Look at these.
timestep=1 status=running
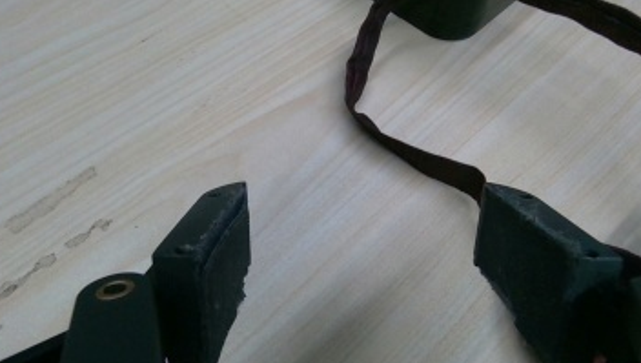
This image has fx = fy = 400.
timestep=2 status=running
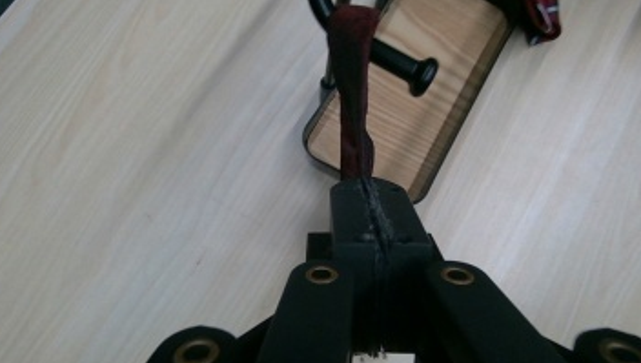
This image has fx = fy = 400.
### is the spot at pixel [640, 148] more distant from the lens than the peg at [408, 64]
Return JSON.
{"value": true}

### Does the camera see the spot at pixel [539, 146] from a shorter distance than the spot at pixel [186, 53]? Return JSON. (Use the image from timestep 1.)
{"value": true}

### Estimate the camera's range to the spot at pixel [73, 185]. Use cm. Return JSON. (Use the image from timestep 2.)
{"value_cm": 30.4}

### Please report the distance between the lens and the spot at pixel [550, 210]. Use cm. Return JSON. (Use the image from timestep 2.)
{"value_cm": 30.5}

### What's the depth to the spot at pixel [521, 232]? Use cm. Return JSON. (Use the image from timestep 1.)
{"value_cm": 8.1}

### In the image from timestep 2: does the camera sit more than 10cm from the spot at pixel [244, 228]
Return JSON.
{"value": true}

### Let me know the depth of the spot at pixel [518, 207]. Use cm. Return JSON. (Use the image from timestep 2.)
{"value_cm": 30.5}

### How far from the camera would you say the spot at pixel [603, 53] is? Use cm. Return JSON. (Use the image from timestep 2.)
{"value_cm": 33.3}

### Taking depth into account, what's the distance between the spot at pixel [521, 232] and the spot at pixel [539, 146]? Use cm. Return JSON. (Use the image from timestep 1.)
{"value_cm": 10.6}

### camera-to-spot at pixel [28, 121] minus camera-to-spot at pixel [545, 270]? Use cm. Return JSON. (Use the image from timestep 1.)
{"value_cm": 11.0}

